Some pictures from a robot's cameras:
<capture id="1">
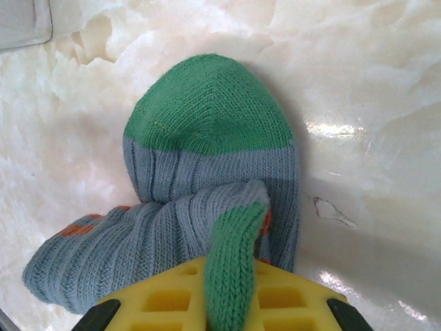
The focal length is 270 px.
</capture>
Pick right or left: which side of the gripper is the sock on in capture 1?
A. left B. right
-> A.
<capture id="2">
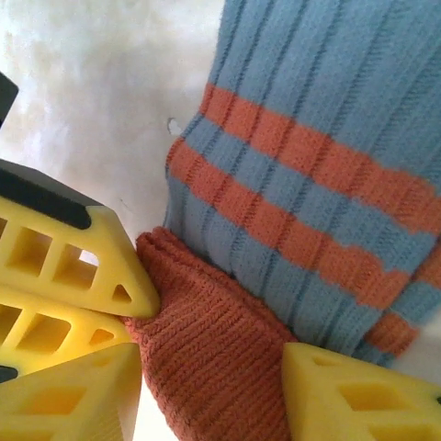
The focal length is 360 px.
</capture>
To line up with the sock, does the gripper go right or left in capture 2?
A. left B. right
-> B.
